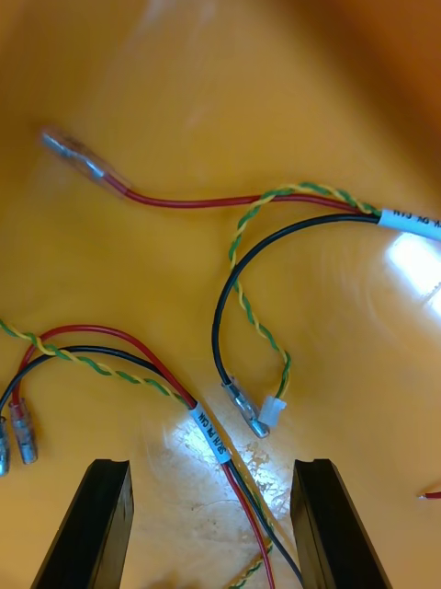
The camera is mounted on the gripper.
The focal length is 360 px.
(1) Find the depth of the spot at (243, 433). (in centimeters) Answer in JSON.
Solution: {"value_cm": 12.0}
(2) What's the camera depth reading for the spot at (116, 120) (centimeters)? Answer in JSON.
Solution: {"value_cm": 8.7}
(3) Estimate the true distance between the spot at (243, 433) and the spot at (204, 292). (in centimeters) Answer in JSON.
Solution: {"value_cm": 5.1}
